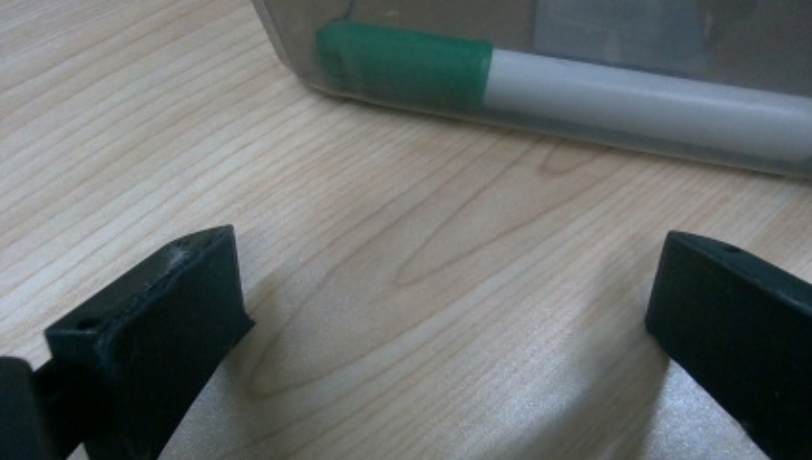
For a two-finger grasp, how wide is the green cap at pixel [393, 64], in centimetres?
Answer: Looks like 1.8 centimetres.
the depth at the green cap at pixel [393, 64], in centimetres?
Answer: Looks like 10.3 centimetres.
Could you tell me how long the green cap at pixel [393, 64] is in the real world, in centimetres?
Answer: 4.3 centimetres end to end.
